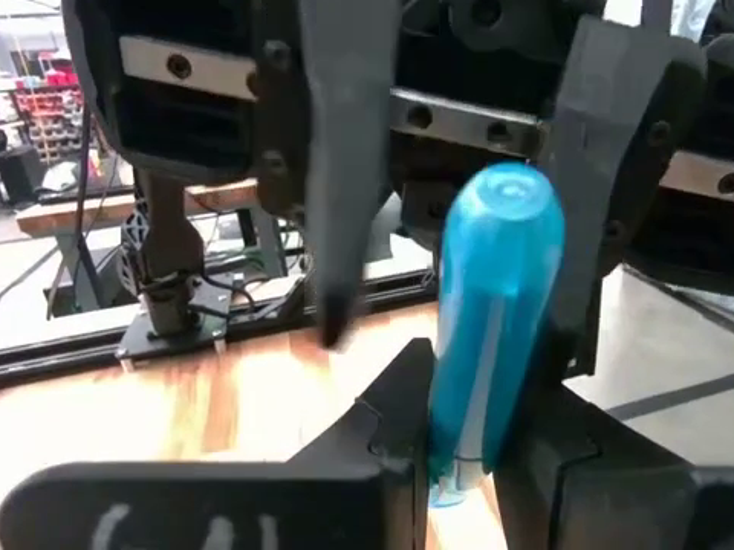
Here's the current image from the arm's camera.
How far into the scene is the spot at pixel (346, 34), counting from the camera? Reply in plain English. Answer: The distance from the camera to the spot at pixel (346, 34) is 96 mm.
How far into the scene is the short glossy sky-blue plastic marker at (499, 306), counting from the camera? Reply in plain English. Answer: The distance from the camera to the short glossy sky-blue plastic marker at (499, 306) is 58 mm.
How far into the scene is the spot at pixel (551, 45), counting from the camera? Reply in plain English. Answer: The distance from the camera to the spot at pixel (551, 45) is 116 mm.
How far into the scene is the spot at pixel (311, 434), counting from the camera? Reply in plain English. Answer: The distance from the camera to the spot at pixel (311, 434) is 470 mm.
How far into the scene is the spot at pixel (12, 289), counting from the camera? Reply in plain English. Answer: The distance from the camera to the spot at pixel (12, 289) is 3517 mm.
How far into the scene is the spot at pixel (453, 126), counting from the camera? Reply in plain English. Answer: The distance from the camera to the spot at pixel (453, 126) is 121 mm.
